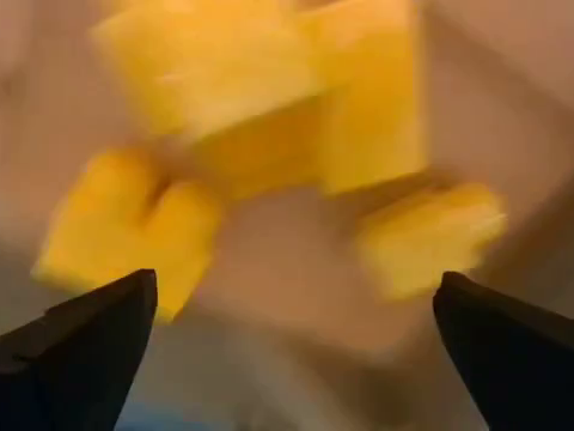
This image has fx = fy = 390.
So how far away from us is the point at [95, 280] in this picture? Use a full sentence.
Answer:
The point at [95, 280] appears at a camera distance of 16.6 centimetres.
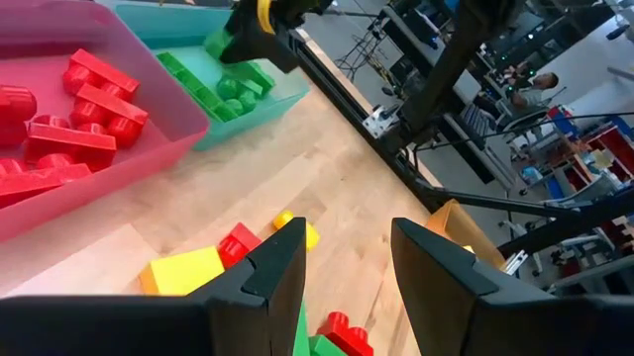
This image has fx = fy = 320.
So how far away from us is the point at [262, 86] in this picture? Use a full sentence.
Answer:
The point at [262, 86] appears at a camera distance of 55.6 centimetres.
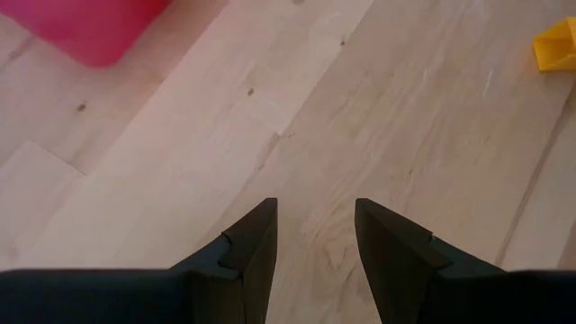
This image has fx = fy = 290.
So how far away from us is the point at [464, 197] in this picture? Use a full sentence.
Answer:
The point at [464, 197] appears at a camera distance of 22.8 centimetres.
